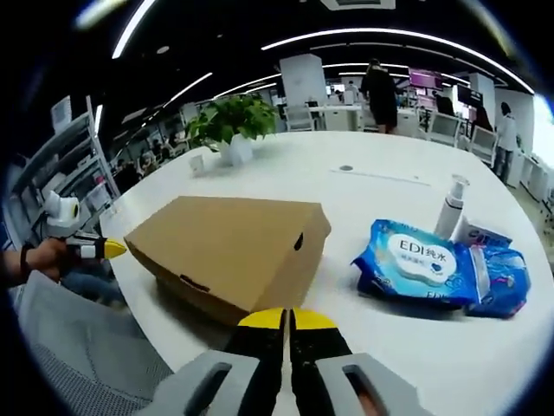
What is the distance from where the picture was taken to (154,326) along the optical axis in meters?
0.203

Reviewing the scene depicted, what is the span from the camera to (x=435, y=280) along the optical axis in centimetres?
15.3

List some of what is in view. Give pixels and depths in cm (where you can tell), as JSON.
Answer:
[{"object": "blue soft wipes pack", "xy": [415, 269], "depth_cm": 17.4}, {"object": "box", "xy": [229, 251], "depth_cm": 16.1}, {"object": "grey chair", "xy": [78, 364]}, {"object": "white pump bottle", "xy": [448, 208]}]

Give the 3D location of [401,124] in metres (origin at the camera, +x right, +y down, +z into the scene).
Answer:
(1.814, -1.527, 2.142)

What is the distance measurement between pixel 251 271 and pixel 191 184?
2.240ft

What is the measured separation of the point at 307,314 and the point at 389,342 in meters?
0.140

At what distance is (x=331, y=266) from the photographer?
25.4 cm

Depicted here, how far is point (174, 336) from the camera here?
0.190 metres

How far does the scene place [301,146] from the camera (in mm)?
782

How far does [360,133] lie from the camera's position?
0.898 m

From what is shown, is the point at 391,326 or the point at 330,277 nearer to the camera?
the point at 391,326

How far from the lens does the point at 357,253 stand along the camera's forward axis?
262mm

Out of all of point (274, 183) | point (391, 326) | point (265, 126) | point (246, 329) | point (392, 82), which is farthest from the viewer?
point (392, 82)

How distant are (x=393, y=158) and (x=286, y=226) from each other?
573mm

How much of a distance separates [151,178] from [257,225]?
4.682 ft

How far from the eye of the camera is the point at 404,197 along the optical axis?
1.146ft

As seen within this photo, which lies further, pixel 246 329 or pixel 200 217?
pixel 200 217

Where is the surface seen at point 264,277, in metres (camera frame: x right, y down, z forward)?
(-0.015, 0.042, 0.131)
